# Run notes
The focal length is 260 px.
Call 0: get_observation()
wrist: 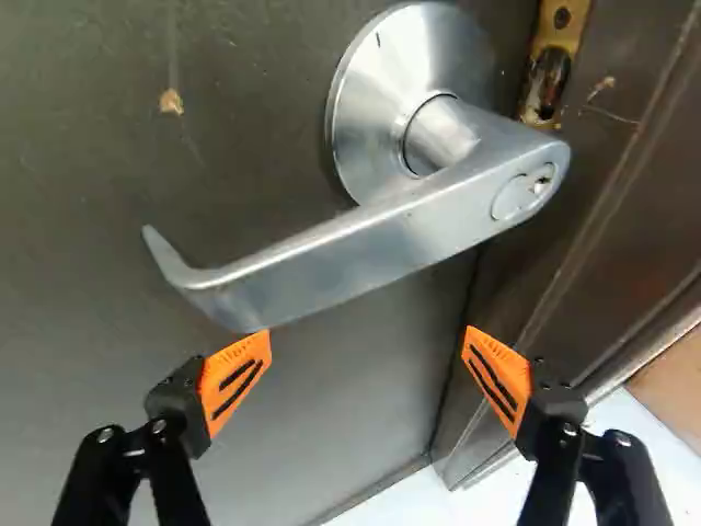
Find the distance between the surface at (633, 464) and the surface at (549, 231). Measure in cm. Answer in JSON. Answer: {"estimate_cm": 11}
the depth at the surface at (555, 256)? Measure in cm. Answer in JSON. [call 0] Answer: {"estimate_cm": 15}
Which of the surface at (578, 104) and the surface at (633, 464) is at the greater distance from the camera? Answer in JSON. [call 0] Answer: {"estimate": "surface at (578, 104)"}
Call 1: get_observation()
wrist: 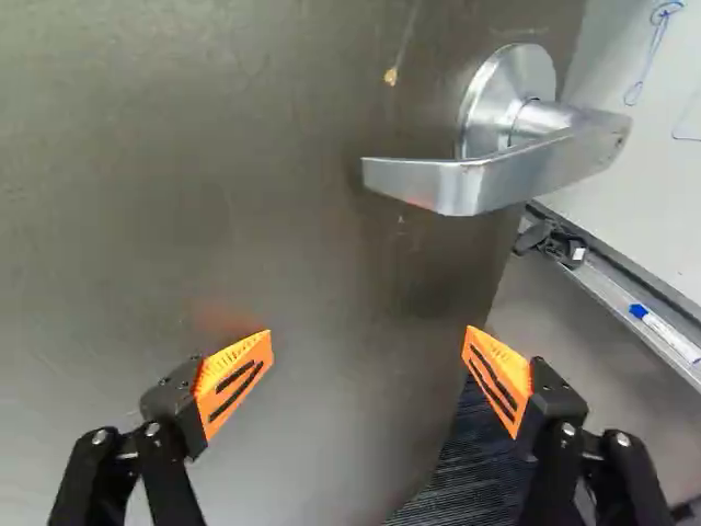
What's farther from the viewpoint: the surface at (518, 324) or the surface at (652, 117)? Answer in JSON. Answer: {"estimate": "surface at (518, 324)"}
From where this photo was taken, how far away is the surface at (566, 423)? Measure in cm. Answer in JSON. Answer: {"estimate_cm": 10}
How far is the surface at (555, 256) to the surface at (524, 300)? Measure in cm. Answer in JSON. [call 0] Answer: {"estimate_cm": 5}
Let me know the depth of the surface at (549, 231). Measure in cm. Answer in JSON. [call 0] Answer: {"estimate_cm": 15}
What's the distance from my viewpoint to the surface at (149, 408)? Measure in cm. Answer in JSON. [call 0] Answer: {"estimate_cm": 10}
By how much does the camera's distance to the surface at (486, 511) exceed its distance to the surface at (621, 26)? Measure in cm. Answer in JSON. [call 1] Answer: {"estimate_cm": 32}
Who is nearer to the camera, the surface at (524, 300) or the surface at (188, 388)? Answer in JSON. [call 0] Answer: {"estimate": "surface at (188, 388)"}
